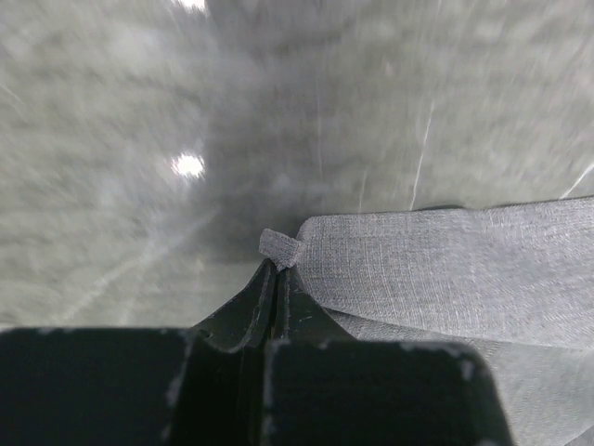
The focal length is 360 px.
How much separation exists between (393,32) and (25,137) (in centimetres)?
13.4

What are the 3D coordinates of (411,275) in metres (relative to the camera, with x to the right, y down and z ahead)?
(0.051, 0.022, 0.161)

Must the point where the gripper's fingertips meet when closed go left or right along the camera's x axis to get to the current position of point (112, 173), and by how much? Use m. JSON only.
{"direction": "left", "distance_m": 0.063}

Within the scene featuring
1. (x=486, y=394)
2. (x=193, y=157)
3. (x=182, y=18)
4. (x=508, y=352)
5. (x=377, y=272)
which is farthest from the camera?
(x=508, y=352)

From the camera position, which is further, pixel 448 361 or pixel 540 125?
pixel 540 125

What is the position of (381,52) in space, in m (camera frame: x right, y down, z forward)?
(0.030, -0.060, 0.126)

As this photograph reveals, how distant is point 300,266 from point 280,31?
8.9 cm

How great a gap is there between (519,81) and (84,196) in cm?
17.2

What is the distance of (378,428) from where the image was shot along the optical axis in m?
0.029

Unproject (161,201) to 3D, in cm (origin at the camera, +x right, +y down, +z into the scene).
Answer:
(-5.3, -1.0, 14.4)

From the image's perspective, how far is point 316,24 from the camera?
0.120 meters

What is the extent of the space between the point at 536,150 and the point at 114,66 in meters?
0.166

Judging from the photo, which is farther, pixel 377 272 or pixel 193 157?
pixel 377 272

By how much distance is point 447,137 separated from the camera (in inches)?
5.67

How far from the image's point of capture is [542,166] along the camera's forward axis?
0.155m

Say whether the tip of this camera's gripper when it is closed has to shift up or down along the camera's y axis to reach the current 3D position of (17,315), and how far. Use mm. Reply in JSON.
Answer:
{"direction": "down", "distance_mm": 23}

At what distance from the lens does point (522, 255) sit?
17.1 centimetres

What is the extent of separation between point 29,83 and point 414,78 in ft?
0.434

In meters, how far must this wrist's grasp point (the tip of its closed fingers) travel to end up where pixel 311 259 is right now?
0.015

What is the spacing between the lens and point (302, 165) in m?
0.143

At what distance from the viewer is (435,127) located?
0.465 ft

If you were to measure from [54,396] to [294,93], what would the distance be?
0.389 feet

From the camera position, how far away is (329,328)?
0.080 metres

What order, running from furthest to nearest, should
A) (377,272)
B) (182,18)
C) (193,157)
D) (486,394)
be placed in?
(377,272), (193,157), (182,18), (486,394)

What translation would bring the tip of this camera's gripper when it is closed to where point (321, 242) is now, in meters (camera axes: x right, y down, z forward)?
(0.017, -0.011, 0.008)

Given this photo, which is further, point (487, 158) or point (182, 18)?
point (487, 158)

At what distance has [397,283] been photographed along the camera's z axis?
0.528 ft
